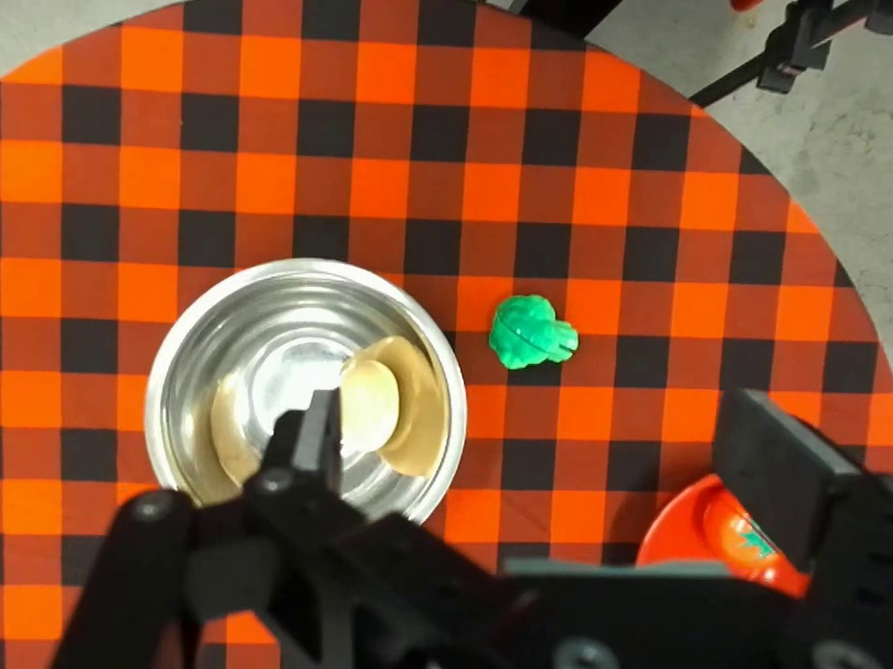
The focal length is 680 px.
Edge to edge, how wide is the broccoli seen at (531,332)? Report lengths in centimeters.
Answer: ~6.0 centimeters
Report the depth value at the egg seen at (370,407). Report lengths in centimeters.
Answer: ~46.8 centimeters
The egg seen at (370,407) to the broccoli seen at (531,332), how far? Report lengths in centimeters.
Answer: ~12.3 centimeters
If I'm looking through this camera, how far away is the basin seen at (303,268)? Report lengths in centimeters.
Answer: ~43.0 centimeters
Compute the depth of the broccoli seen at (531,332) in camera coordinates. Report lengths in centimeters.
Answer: ~47.3 centimeters
